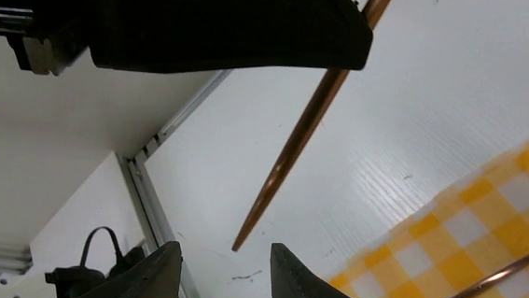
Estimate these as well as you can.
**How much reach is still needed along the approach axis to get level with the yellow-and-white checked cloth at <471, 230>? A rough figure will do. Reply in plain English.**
Along the tool axis, the yellow-and-white checked cloth at <471, 230> sits beyond the tool tip by 0.10 m.

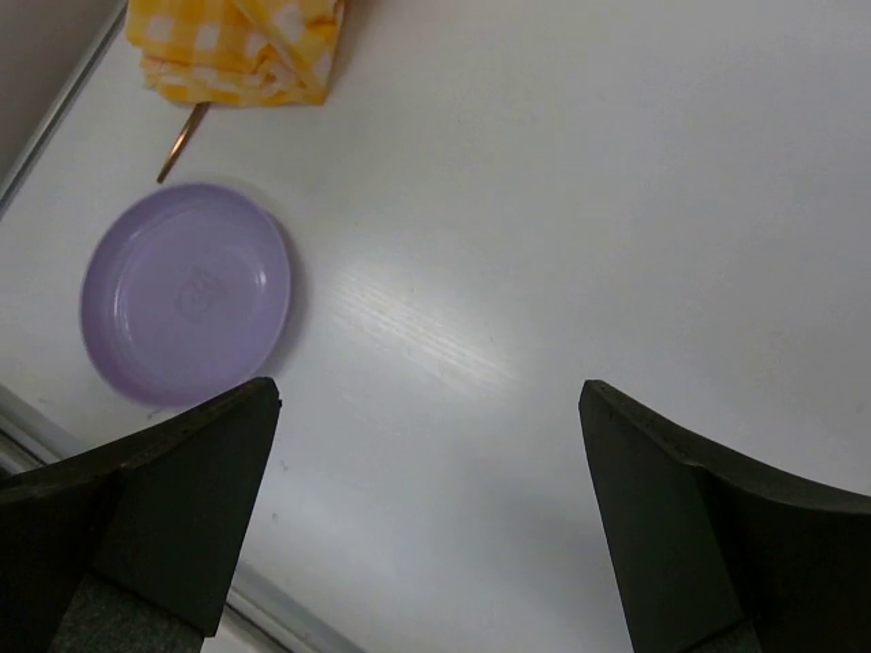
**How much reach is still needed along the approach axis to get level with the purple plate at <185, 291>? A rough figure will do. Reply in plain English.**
Along the tool axis, the purple plate at <185, 291> sits beyond the tool tip by 0.25 m.

